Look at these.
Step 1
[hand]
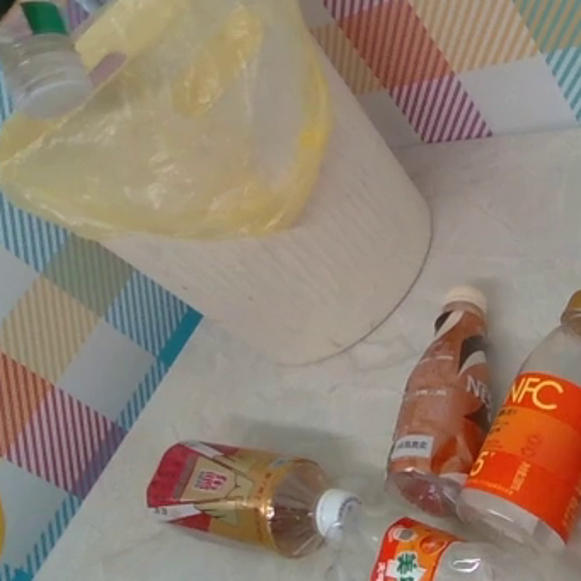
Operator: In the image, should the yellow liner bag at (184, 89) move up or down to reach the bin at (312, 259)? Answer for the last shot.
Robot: down
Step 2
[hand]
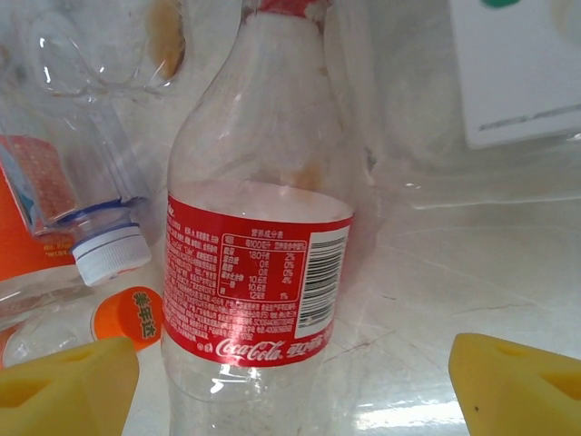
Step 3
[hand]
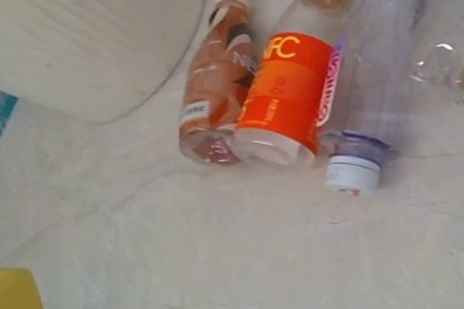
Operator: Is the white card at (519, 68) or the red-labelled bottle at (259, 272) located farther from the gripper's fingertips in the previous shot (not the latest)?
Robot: the white card
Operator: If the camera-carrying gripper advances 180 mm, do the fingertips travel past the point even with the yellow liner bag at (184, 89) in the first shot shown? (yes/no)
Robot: no
